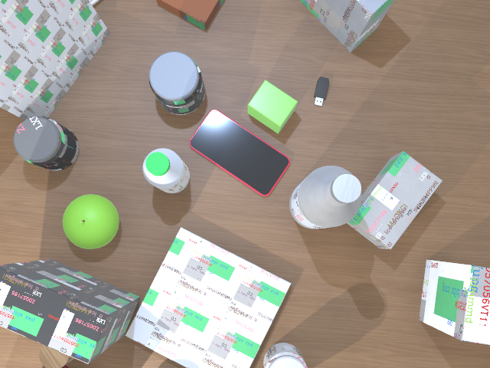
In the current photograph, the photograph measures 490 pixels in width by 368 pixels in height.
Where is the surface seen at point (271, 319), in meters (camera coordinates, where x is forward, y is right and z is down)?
(0.874, 0.039, 0.201)

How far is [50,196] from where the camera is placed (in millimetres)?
912

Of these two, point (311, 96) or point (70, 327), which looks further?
point (311, 96)

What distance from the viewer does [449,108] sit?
923mm

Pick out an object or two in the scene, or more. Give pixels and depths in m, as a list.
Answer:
- jar (46, 143): 0.821 m
- box (393, 200): 0.836 m

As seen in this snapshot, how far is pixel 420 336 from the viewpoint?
89.2 cm

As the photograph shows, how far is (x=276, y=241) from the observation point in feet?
2.969

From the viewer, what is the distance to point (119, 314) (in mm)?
773

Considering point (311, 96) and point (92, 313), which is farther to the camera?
point (311, 96)

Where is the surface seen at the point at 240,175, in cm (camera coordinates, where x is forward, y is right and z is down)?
(90.6, -0.7, -1.2)

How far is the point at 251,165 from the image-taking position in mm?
907

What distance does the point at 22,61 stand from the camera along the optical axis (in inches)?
29.55

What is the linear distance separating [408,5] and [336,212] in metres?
0.434

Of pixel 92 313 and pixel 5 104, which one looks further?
pixel 5 104

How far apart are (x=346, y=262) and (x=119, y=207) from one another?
360mm

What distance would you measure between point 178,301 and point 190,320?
3.4 cm

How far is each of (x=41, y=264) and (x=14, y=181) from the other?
162 millimetres

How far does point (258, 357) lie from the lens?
35.01 inches
